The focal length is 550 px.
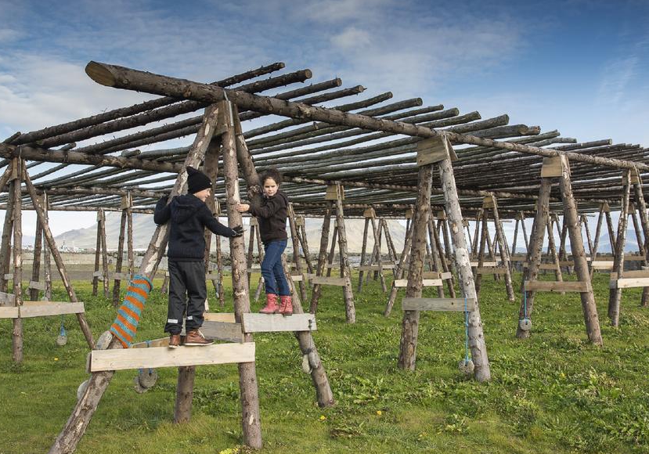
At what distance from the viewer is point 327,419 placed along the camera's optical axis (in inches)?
222

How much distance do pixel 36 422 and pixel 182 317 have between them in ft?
7.15

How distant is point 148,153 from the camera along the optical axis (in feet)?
28.5

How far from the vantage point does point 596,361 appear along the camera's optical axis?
24.9 ft

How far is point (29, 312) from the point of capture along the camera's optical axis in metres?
7.96

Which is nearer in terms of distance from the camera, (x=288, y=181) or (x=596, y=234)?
(x=288, y=181)

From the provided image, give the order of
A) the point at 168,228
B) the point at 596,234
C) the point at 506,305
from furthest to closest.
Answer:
the point at 596,234 > the point at 506,305 > the point at 168,228

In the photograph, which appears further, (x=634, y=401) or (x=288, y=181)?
(x=288, y=181)

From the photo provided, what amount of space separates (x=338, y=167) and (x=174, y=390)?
4.86 metres

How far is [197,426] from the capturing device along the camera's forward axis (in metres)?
5.41

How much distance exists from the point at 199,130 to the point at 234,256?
1.29 meters

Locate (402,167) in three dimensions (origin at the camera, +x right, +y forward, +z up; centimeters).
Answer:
(138, 984, 105)

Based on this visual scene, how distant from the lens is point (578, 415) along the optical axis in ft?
18.1

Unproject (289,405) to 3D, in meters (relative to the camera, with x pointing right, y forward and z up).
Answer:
(-0.38, 6.06, -1.95)

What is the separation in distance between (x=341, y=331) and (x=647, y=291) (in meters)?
7.30

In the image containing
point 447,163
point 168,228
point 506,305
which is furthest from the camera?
point 506,305

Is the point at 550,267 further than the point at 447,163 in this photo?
Yes

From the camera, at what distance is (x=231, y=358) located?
489 cm

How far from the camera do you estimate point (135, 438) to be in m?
5.16

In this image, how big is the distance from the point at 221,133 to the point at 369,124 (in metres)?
2.02

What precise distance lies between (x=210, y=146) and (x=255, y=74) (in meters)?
0.92

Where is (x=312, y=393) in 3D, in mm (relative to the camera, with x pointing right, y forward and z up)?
(-136, 6432, -1928)

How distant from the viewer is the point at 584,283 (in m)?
8.84
